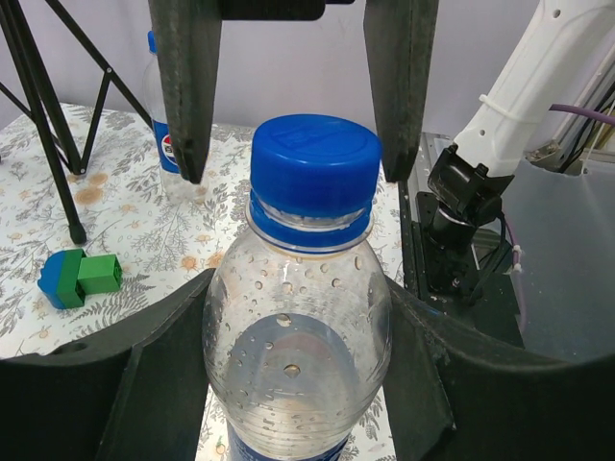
[request] Which of the plain blue cap at column 314, row 162 or the bottle at column 298, row 328 sits with a smaller gap to the image's lower border?
[reply] the bottle
[request] If objects were handed over in order from the top of the image to the bottom, which of the plain blue cap at column 314, row 162 or the bottle at column 298, row 328 would be handed over last?
[reply] the bottle
